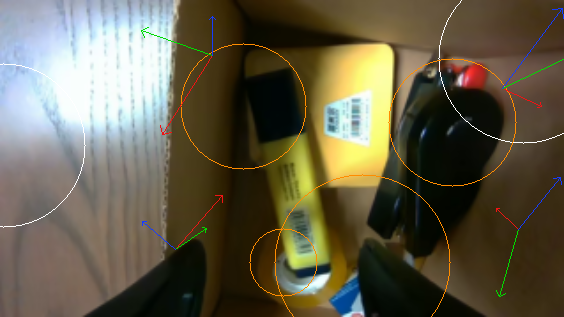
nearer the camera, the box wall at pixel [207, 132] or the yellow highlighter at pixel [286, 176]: box wall
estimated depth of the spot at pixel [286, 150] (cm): 15.5
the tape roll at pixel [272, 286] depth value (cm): 18.2
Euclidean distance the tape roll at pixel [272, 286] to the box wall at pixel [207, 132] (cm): 11.7
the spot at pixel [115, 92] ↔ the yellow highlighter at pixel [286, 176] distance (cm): 11.9
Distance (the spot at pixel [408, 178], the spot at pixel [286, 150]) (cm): 6.2
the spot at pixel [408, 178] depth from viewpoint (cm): 13.7
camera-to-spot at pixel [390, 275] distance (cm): 7.0
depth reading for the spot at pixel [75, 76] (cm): 17.4
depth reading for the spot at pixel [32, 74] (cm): 17.5
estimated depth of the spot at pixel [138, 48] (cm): 16.9
